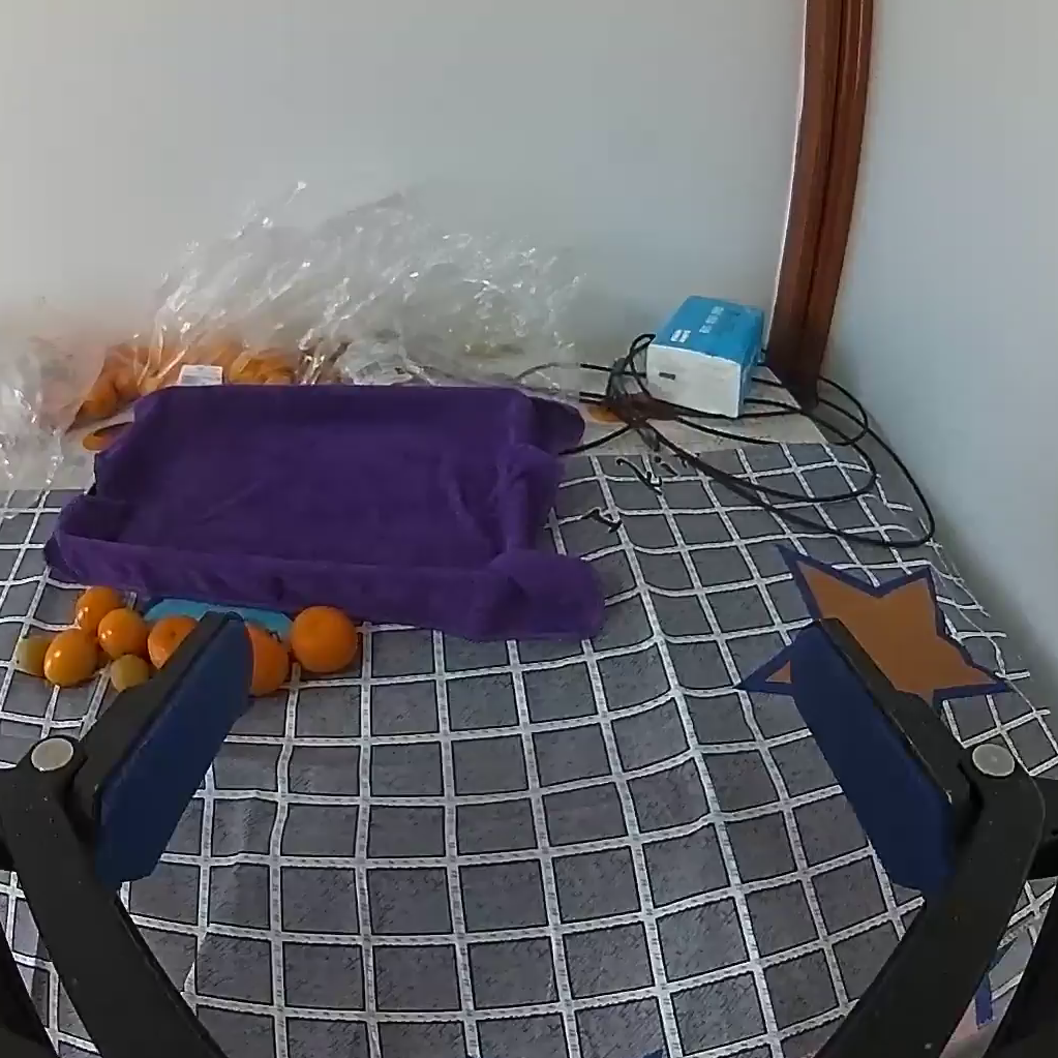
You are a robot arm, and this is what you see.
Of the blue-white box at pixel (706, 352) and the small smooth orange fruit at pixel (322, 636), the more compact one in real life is the small smooth orange fruit.
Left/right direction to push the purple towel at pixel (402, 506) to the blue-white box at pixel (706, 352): right.
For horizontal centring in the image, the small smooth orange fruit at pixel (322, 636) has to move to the right.
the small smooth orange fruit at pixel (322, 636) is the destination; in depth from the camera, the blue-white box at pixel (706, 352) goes closer
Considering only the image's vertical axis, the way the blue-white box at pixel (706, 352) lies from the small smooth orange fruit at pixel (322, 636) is up.
